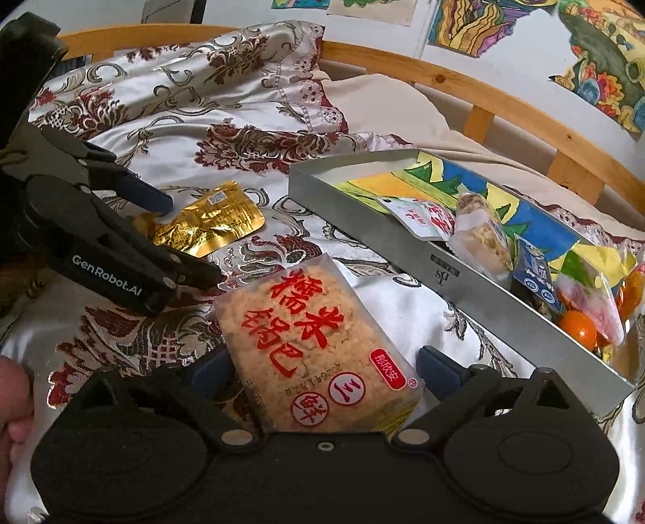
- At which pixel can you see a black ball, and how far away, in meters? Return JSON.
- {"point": null, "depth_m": null}
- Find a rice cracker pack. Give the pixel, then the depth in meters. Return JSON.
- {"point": [311, 343], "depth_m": 0.13}
